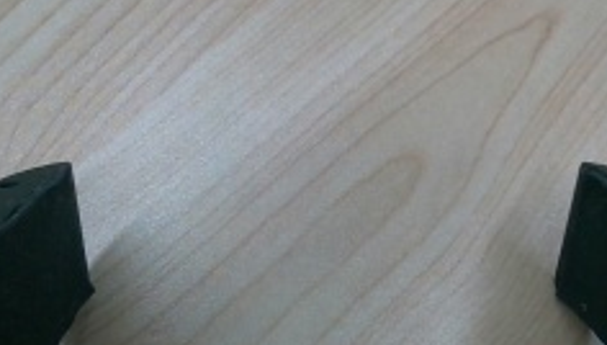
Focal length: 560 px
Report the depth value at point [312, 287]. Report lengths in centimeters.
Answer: 9.8 cm
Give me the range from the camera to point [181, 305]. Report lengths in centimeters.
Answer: 9.6 cm
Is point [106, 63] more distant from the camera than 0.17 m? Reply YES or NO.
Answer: NO
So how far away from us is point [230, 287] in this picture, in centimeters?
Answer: 9.7 cm
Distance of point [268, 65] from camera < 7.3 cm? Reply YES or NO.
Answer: NO
